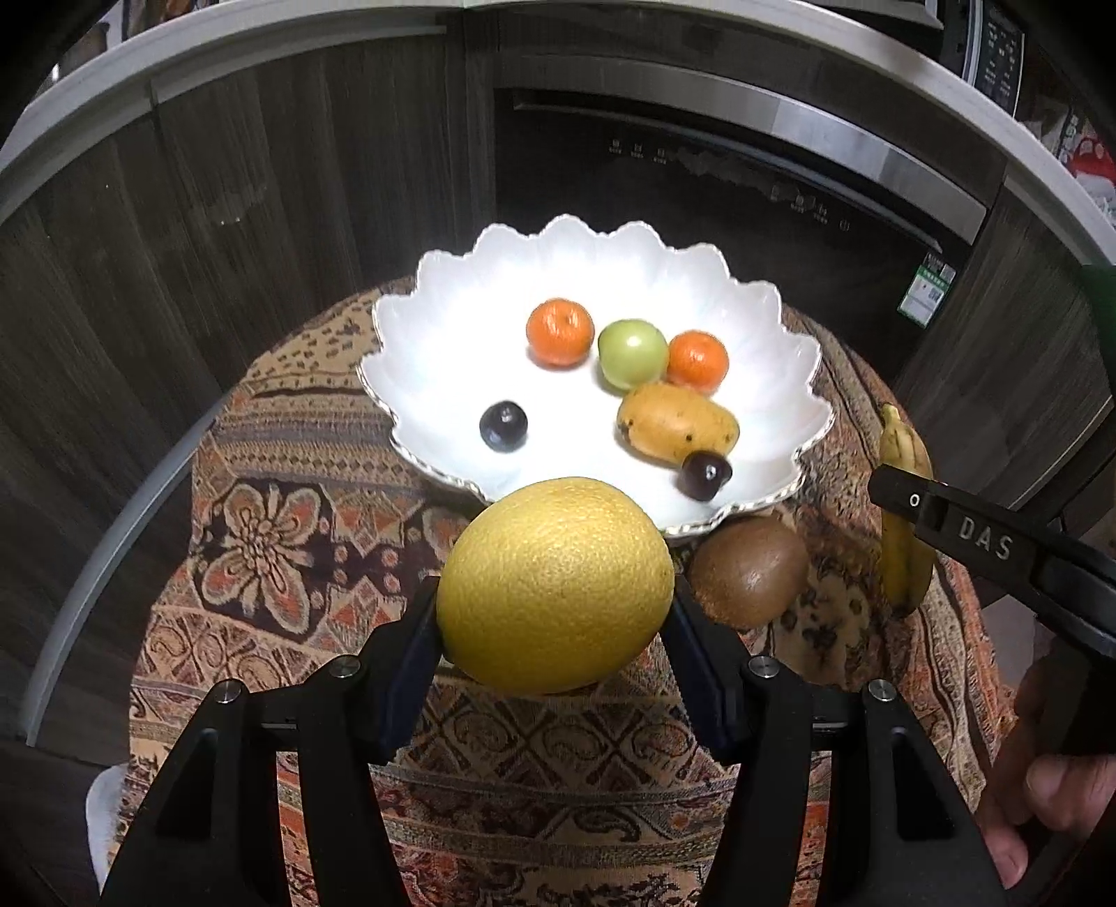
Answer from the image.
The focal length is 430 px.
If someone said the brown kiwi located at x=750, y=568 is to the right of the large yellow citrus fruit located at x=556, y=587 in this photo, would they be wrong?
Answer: no
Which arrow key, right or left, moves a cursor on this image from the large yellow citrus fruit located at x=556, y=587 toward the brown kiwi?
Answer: right
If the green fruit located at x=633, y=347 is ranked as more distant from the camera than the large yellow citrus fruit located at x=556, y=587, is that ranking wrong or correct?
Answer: correct
